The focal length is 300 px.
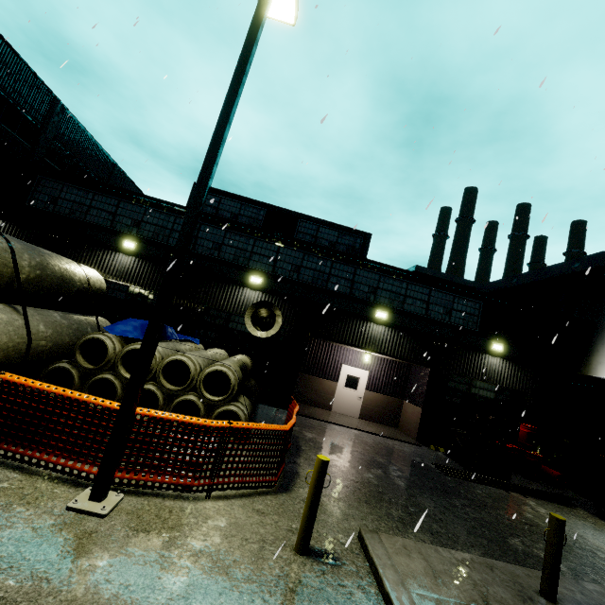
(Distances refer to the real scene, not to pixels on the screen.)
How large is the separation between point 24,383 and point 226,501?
3.74 metres

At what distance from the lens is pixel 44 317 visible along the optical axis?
27.7 ft

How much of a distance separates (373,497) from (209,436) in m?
4.28

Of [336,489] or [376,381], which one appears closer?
[336,489]

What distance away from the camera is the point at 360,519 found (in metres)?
5.80

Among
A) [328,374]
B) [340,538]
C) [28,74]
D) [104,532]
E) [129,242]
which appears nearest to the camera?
[104,532]

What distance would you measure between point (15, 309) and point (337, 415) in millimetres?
12832

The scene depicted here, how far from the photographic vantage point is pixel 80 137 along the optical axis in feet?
79.5

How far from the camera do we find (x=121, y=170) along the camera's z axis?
30094mm

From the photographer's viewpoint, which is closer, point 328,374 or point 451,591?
point 451,591

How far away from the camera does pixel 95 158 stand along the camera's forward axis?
26.3 meters

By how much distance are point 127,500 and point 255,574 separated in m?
2.21

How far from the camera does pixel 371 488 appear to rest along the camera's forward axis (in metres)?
7.43

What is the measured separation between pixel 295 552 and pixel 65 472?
363cm

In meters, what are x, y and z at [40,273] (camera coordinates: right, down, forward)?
(-7.48, -0.82, 8.62)

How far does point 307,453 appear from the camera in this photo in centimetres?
869

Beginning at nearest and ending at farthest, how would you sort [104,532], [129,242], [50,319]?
1. [104,532]
2. [50,319]
3. [129,242]

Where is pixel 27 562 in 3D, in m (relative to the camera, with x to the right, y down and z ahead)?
(-2.84, 2.70, 3.13)

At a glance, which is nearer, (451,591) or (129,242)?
(451,591)

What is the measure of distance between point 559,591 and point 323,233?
1614cm

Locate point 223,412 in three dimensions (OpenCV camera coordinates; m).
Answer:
(-2.47, 3.45, 9.48)

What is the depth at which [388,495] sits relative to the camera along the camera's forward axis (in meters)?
7.23

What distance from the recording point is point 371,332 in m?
14.4
